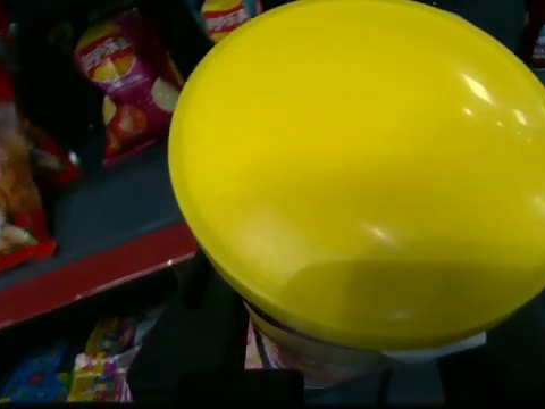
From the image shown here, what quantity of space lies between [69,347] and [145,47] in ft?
2.27

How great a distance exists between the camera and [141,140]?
545mm

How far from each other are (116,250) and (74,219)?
100 millimetres

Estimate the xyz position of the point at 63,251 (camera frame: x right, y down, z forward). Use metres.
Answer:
(-0.229, 0.052, 0.432)

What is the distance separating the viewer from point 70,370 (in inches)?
32.56

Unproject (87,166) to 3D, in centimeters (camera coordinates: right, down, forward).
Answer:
(-26.9, -5.5, 57.5)

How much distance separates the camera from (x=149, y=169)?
51.5 cm

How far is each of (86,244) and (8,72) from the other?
0.27 meters

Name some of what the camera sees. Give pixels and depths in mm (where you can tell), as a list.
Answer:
- pink bag (130, 80): 503 mm
- can (372, 169)

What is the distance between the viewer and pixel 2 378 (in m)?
0.91

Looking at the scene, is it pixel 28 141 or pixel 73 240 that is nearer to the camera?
pixel 73 240

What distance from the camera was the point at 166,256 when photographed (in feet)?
1.33

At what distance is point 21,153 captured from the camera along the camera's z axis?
48.5 centimetres

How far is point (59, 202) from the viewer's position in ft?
1.70

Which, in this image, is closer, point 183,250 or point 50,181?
point 183,250

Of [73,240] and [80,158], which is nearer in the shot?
[73,240]

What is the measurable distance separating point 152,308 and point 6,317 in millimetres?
439

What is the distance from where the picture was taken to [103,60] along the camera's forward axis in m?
0.50
